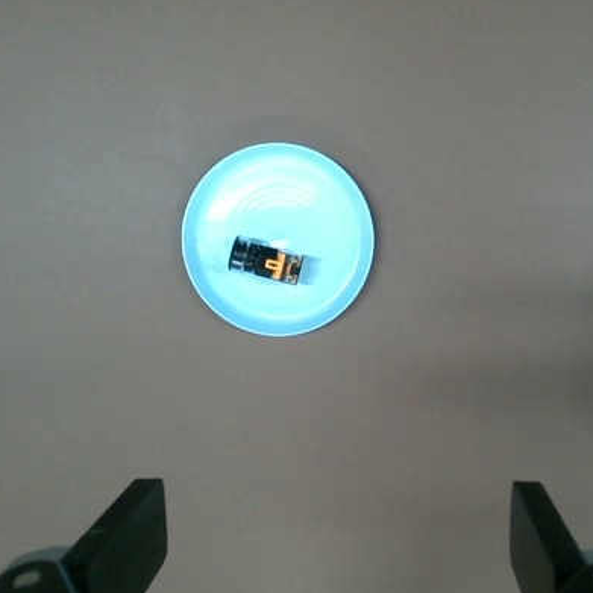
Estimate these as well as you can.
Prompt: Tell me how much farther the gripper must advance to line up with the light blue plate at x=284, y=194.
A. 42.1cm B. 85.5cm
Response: A.

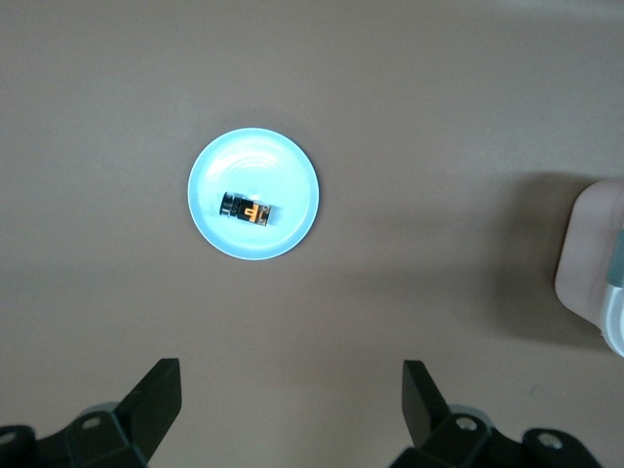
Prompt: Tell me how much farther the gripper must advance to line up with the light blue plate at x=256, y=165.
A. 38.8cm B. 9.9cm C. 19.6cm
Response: A.

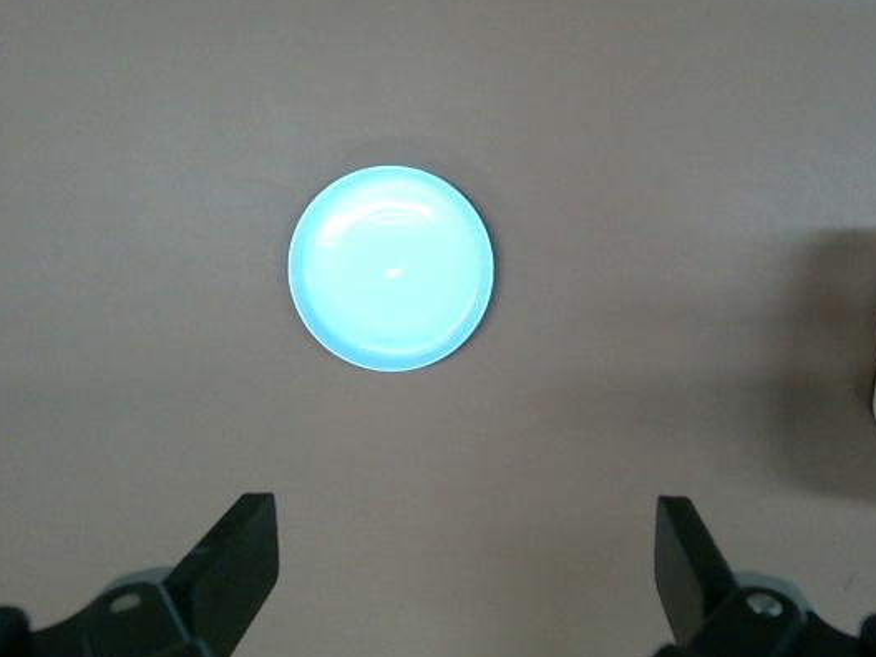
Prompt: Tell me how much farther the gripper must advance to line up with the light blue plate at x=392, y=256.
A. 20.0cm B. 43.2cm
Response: B.

